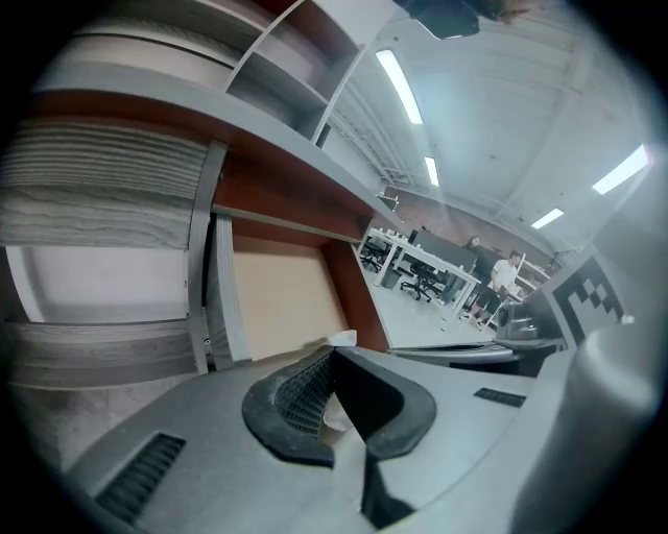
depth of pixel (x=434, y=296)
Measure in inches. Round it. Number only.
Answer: 128
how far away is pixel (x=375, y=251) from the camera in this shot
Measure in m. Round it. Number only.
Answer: 3.21
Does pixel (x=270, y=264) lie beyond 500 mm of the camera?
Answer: Nope
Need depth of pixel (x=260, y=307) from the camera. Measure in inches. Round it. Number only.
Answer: 6
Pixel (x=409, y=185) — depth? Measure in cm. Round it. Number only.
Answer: 461
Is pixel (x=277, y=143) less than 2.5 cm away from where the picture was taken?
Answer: Nope
